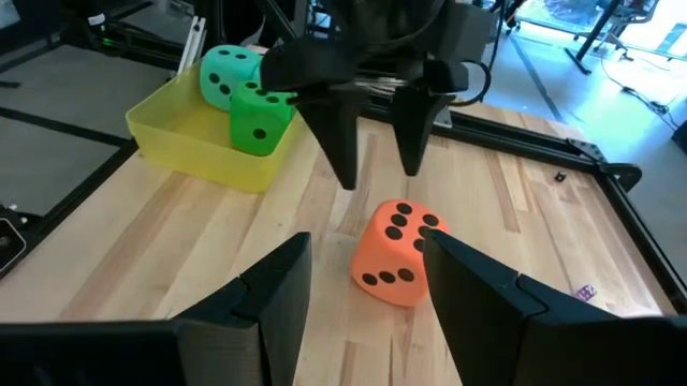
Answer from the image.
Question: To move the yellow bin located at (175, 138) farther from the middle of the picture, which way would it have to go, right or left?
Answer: left

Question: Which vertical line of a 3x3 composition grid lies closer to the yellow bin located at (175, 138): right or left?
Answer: left

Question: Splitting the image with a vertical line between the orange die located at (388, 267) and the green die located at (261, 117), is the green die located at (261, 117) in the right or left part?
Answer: left

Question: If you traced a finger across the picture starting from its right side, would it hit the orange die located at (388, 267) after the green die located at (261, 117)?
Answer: no

